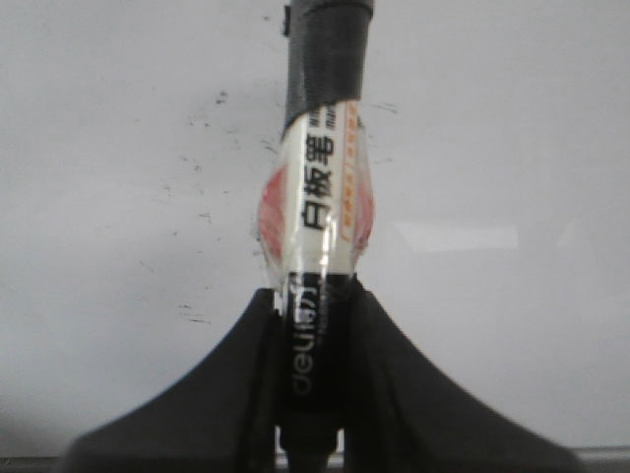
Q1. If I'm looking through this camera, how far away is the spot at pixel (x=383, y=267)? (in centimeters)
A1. The spot at pixel (x=383, y=267) sits about 27 centimeters away.

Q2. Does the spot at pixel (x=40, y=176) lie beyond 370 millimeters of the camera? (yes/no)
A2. No

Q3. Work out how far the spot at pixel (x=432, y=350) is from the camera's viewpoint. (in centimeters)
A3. Estimated at 31 centimeters.

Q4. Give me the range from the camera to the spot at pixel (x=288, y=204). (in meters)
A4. Maybe 0.11 meters.

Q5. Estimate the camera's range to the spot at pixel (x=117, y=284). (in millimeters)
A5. It's about 282 millimeters away.

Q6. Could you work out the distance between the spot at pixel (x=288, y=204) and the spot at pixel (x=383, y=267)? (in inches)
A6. Just about 7 inches.

